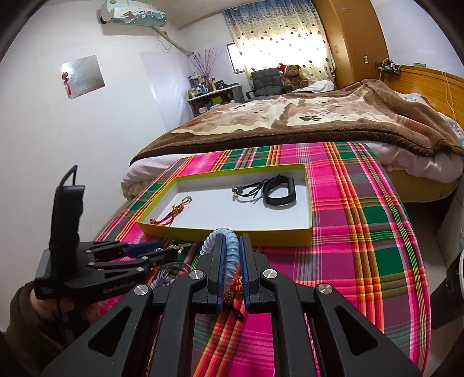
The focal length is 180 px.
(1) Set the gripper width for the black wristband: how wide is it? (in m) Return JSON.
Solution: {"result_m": 0.052}
